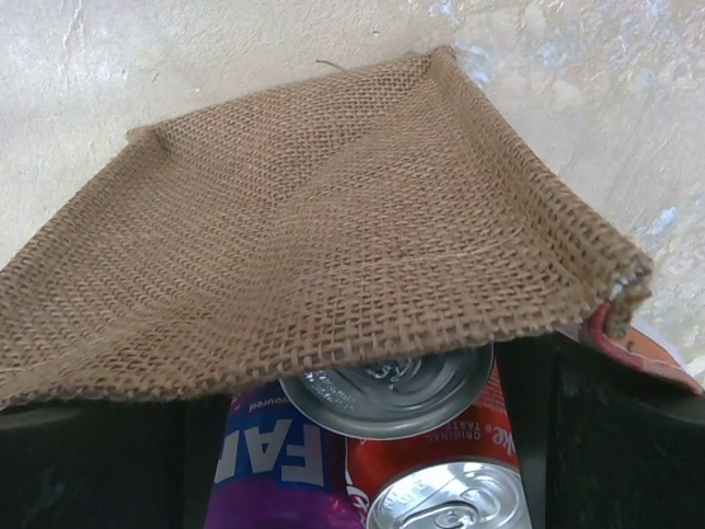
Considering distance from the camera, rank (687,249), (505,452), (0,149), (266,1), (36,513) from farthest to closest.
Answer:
1. (687,249)
2. (0,149)
3. (266,1)
4. (505,452)
5. (36,513)

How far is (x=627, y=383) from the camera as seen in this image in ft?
0.272

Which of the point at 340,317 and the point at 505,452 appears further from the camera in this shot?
the point at 505,452

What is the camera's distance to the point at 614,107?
0.205m

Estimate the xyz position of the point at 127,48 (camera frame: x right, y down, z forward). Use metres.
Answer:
(-0.087, -0.083, 0.194)

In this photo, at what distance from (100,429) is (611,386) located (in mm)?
81

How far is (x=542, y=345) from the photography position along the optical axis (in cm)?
10.7

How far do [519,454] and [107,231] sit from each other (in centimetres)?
13.4

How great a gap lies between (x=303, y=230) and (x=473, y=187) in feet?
0.137

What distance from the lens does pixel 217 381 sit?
3.14 inches

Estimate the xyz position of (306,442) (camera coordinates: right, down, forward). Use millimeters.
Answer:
(-17, 65, 182)

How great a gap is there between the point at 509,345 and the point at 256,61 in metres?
0.144

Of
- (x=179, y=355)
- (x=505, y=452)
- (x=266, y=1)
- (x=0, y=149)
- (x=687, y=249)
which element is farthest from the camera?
(x=687, y=249)

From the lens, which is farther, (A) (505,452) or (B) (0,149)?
(B) (0,149)

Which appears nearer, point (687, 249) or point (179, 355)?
point (179, 355)

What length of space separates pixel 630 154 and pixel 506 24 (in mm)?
82

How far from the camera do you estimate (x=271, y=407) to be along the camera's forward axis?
196 millimetres

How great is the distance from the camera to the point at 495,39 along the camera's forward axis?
0.632 ft

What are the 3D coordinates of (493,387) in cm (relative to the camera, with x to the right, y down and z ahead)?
(4.6, 4.0, 16.2)

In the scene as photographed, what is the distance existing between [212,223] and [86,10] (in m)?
0.108

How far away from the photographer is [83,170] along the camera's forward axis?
217 millimetres

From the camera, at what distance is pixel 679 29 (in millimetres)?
191

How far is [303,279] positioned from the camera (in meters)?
0.101
